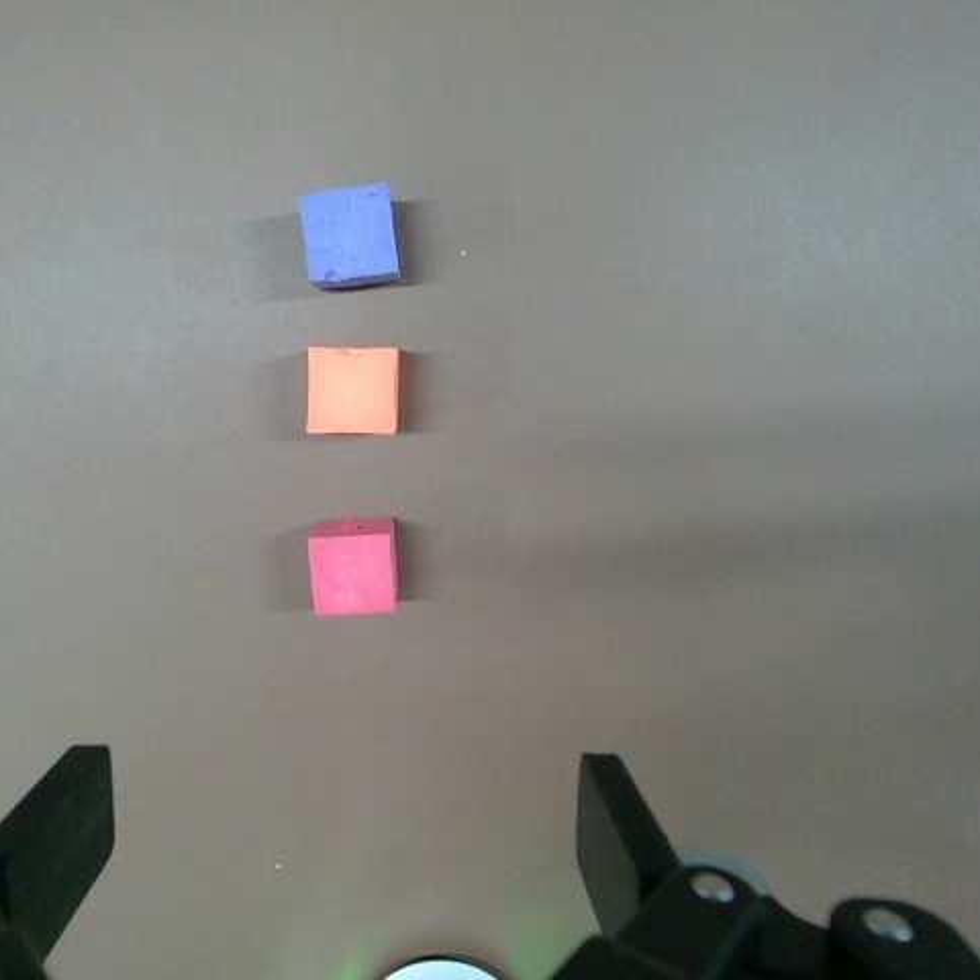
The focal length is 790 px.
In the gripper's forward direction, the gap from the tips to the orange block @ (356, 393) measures 40 cm.
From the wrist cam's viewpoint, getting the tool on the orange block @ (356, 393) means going up.
